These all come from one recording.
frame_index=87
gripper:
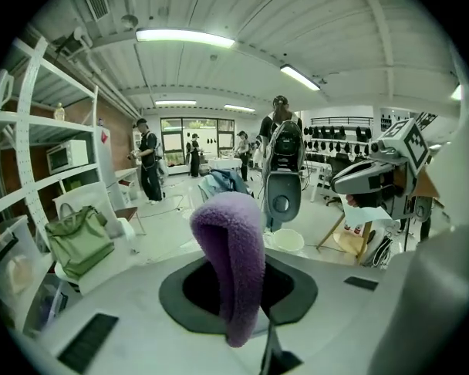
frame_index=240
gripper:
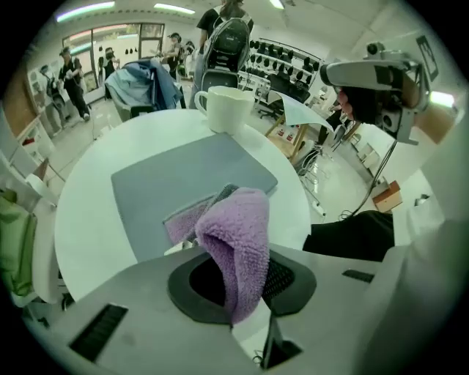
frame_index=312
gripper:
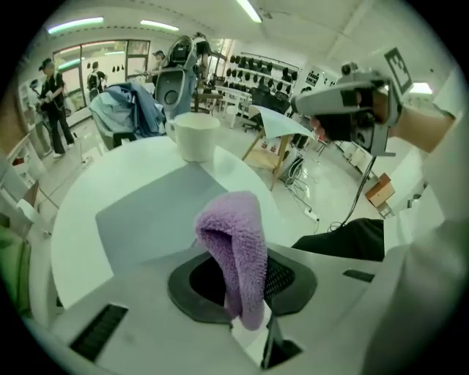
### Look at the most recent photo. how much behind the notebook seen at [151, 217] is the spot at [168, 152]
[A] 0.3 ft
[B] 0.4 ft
[B]

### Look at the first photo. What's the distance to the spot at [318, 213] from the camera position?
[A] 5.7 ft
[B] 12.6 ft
[A]

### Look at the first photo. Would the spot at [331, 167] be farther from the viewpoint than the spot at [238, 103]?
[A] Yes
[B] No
[B]

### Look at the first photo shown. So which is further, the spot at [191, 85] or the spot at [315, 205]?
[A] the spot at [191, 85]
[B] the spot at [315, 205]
[A]

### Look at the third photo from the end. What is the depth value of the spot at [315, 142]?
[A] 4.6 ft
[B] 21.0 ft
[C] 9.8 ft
[C]

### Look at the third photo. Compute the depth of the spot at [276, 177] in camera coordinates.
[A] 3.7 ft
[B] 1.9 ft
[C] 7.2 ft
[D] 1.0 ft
[A]

